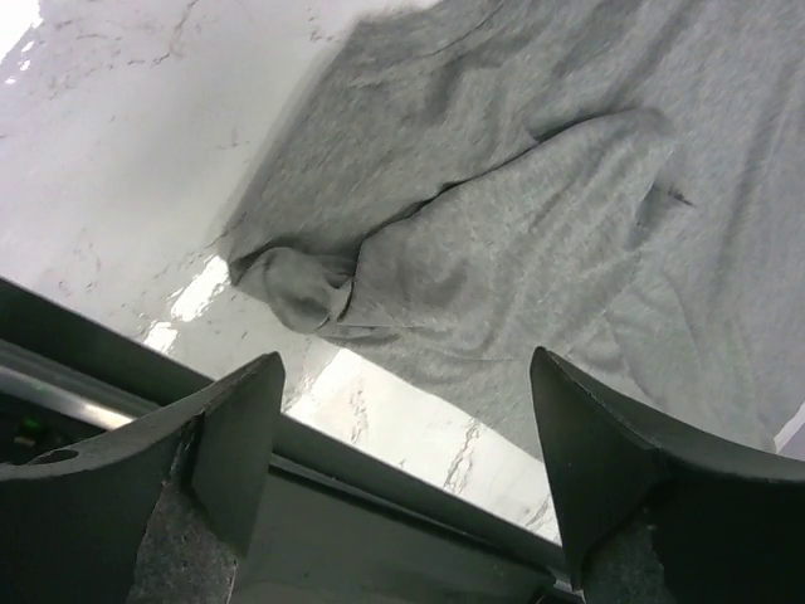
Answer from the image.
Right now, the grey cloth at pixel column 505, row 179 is 163 millimeters from the gripper tips.
